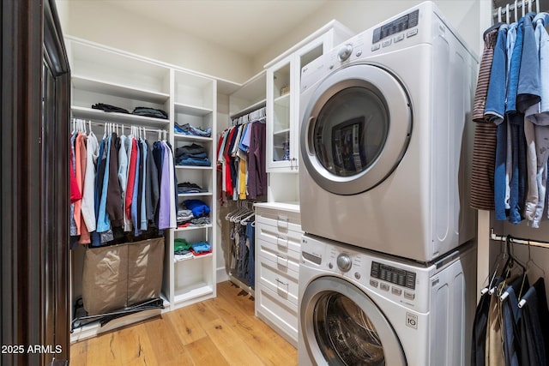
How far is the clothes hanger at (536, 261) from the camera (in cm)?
98.9
